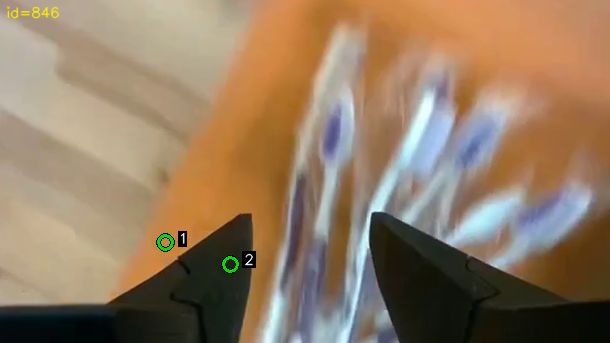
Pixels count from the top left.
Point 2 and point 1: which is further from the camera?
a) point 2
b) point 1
b
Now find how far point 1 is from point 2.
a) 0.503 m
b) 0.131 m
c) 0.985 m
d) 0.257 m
b
